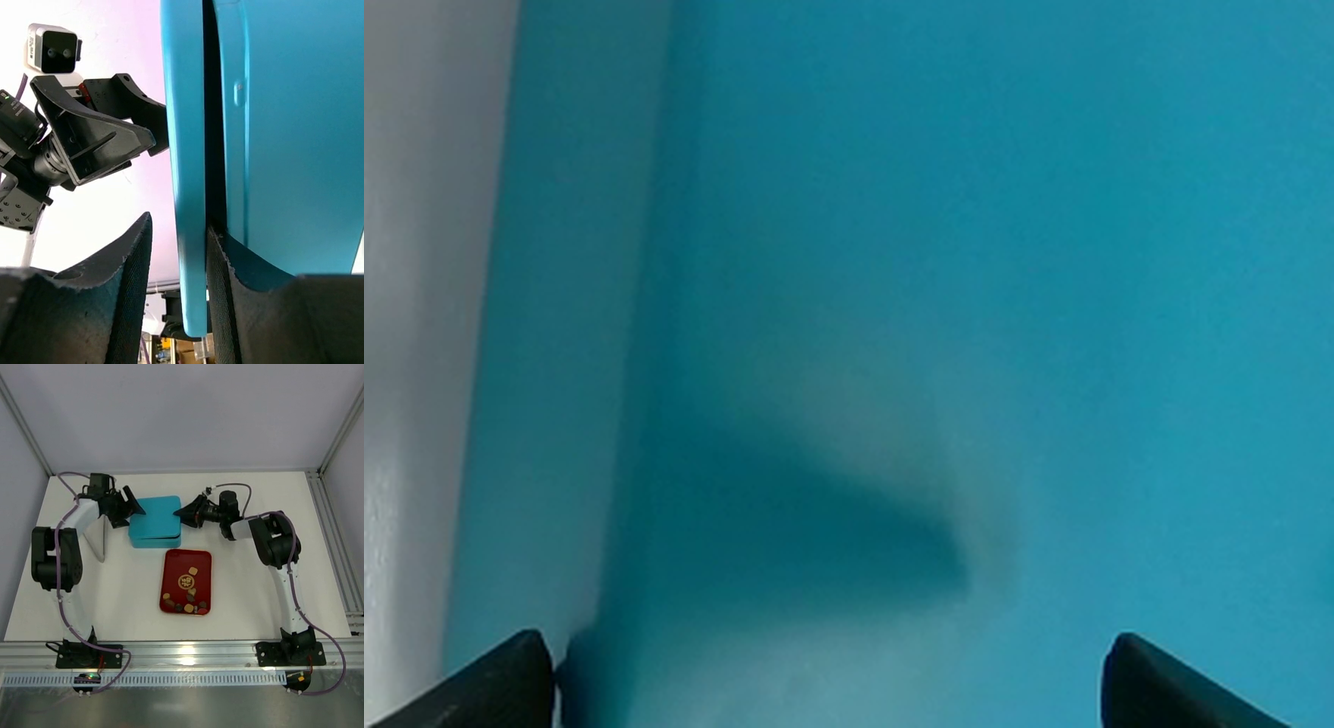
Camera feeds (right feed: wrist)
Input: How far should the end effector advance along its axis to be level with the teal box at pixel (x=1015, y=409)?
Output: About 3.0 cm along the axis.
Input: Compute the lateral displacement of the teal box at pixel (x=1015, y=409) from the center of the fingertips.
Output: About 2.7 cm right.
